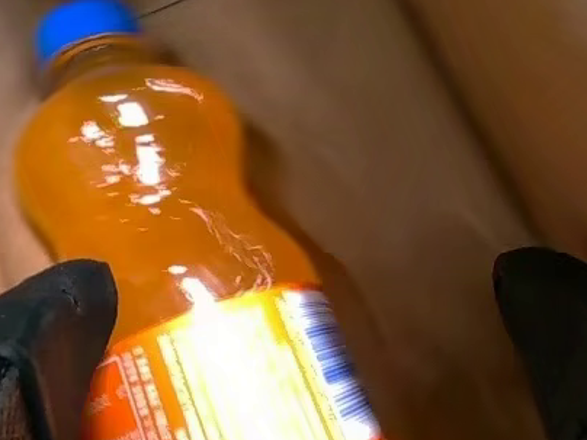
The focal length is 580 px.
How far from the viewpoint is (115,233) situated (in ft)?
0.35

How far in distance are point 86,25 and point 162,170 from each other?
48mm

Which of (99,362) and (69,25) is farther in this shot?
(69,25)

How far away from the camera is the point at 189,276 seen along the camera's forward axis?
10.7cm

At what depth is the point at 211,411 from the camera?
9.6 centimetres

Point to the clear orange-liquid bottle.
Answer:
(208, 360)

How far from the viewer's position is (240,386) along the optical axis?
98 millimetres

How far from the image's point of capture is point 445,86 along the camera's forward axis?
150 millimetres

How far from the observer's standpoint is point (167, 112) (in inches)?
4.67

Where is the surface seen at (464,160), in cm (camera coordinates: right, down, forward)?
(4.2, -1.5, 14.7)

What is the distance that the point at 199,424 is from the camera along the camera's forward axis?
0.10 m

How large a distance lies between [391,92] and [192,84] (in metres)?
0.06

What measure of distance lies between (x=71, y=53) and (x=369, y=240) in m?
0.09

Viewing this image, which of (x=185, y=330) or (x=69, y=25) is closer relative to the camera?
(x=185, y=330)

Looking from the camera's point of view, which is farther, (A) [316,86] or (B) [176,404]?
(A) [316,86]

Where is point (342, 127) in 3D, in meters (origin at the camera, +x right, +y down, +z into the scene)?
(0.013, -0.025, 0.158)

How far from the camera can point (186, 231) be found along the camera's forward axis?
0.347ft

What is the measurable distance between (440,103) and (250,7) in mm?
60
